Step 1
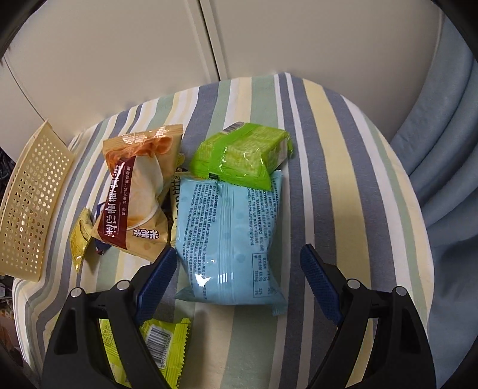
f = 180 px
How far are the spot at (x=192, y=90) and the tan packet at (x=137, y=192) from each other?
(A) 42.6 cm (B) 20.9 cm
(B) 20.9 cm
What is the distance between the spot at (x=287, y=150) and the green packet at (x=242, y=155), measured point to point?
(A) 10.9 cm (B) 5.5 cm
(B) 5.5 cm
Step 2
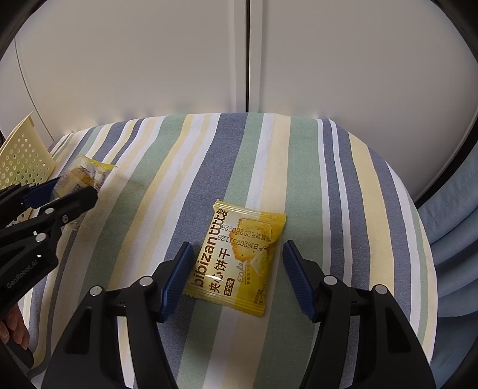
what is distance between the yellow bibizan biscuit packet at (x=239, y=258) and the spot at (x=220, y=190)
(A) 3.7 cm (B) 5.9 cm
(B) 5.9 cm
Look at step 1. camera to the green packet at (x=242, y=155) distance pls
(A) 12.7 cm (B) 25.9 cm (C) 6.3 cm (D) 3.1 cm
(A) 12.7 cm
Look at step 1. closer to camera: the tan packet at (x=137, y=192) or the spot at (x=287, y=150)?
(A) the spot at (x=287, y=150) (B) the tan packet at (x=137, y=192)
(B) the tan packet at (x=137, y=192)
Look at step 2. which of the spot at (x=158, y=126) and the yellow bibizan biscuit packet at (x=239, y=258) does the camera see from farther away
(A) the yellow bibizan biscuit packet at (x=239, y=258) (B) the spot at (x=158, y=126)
(B) the spot at (x=158, y=126)
